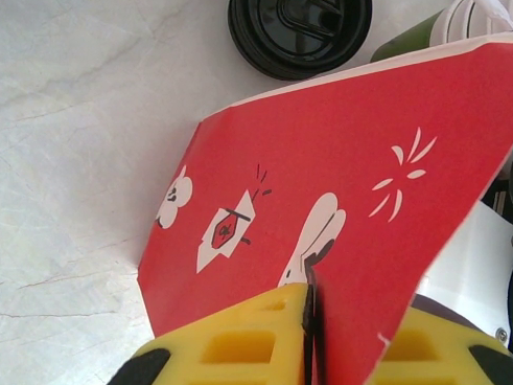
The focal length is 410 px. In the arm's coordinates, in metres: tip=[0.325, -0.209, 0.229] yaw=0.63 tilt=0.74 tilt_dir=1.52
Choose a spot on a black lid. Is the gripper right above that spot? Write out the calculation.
Black lid: pixel (299, 6)
Going straight down, the gripper lands at: (247, 270)
Offset right in the picture ≈ 0.079 m
Offset up in the picture ≈ 0.151 m
Picture right, in the arm's axes = (cos(yaw), sin(yaw)) = (cos(0.63), sin(0.63)) = (0.808, 0.589)
Picture up, in the arm's axes = (-sin(yaw), cos(yaw)) = (-0.589, 0.808)
Move = offset right × picture right + offset up × picture up = 0.079 × (0.808, 0.589) + 0.151 × (-0.589, 0.808) = (-0.025, 0.169) m
Target = tip + move = (0.325, -0.209) + (-0.025, 0.169) = (0.300, -0.040) m
Distance to move = √((-0.025)² + 0.169²) = 0.171 m
Lined up (within 0.02 m)? 0.171 ≥ 0.02, so no
